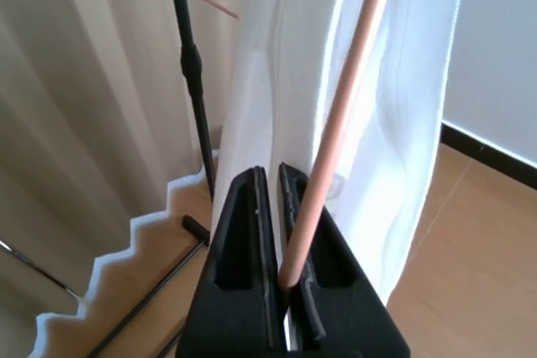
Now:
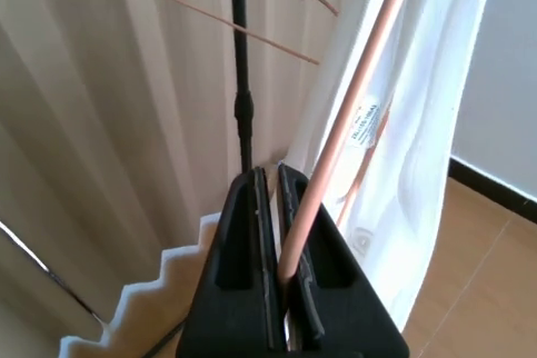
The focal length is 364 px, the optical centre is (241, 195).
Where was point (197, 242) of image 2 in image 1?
[165, 208]
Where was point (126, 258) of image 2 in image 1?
[94, 231]
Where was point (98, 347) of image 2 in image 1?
[75, 320]
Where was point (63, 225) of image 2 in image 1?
[21, 202]
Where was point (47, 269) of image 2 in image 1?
[10, 249]
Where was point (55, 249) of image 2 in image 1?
[15, 228]
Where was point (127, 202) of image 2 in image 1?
[87, 174]
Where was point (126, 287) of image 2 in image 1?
[97, 259]
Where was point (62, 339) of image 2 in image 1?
[38, 317]
